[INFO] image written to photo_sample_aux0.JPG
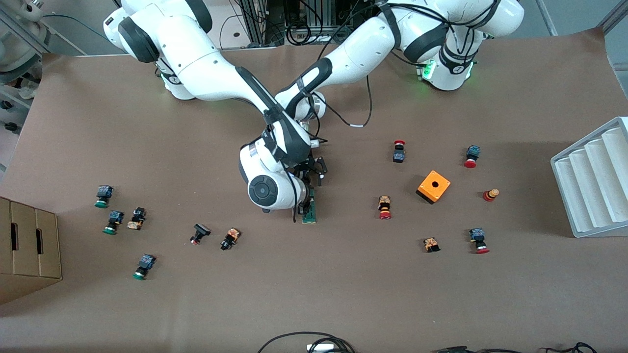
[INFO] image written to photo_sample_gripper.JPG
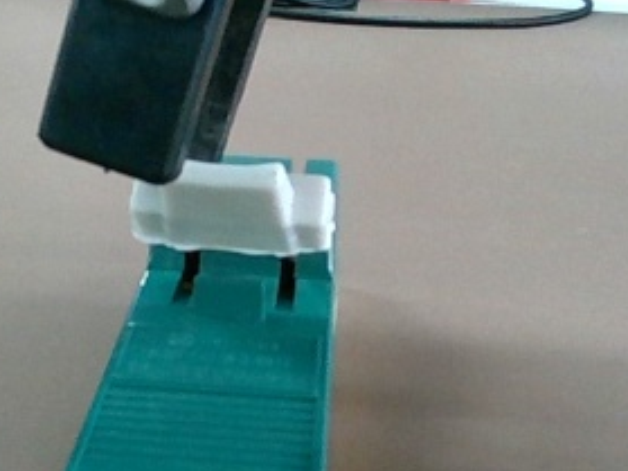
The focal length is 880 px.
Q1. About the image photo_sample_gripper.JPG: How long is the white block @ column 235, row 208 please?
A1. 4.3 centimetres, roughly.

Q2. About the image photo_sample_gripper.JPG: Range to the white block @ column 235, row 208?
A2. The white block @ column 235, row 208 sits about 17.8 centimetres away.

